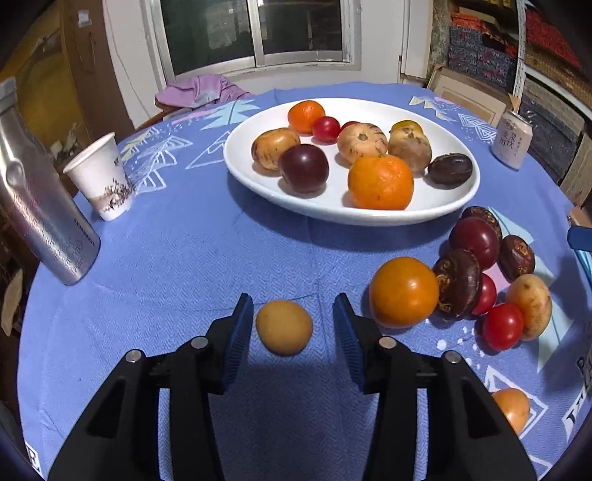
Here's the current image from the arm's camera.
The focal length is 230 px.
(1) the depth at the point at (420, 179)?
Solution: Approx. 0.186m
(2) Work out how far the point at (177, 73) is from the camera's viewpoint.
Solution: Approx. 0.940m
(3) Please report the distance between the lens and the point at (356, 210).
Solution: Approx. 0.122m
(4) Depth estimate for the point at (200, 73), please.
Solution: Approx. 0.977m
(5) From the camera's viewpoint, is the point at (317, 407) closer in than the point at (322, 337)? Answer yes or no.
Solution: Yes
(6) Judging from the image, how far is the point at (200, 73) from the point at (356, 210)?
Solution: Approx. 1.420m
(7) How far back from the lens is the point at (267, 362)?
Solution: Approx. 0.109m
